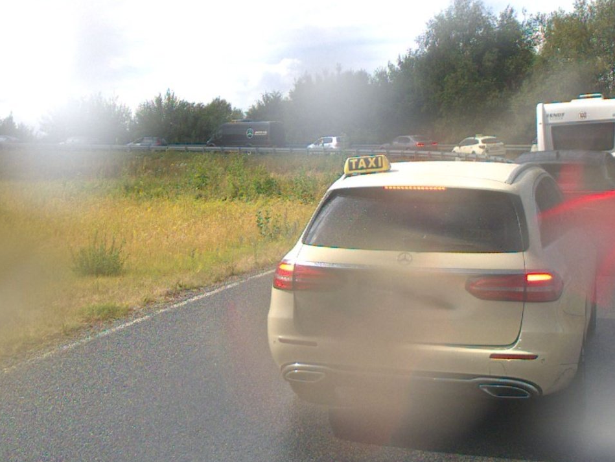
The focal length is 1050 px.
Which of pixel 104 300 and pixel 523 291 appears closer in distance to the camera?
pixel 523 291

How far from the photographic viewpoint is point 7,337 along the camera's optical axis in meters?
9.19

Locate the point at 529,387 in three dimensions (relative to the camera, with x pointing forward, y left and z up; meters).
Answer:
(5.48, -1.14, -0.76)

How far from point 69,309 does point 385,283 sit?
20.2 ft

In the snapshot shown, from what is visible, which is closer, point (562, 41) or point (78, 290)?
point (78, 290)

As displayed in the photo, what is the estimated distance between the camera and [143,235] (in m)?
18.8

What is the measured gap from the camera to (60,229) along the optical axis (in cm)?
1982

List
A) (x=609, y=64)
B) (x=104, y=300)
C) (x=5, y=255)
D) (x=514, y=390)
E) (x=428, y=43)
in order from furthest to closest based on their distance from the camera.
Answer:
(x=428, y=43) > (x=609, y=64) > (x=5, y=255) > (x=104, y=300) > (x=514, y=390)

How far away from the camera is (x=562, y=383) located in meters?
5.45

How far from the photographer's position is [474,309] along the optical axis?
5.54 metres

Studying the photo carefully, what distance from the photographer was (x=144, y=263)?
16248 millimetres

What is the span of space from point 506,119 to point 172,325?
222ft

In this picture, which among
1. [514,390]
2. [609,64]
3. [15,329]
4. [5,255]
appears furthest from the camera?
[609,64]

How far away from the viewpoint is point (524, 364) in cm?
549

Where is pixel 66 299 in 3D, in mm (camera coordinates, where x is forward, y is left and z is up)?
(12044, 2786, -749)

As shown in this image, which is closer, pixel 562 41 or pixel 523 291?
pixel 523 291

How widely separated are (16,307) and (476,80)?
228ft

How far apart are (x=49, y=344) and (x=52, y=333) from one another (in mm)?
380

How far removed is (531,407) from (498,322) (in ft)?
1.43

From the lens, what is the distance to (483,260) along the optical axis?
555 centimetres

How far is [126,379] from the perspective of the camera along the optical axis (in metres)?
7.35

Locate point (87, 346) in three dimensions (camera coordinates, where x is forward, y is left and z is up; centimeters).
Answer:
(854, 179, -89)

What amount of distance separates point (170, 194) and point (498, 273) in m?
26.9
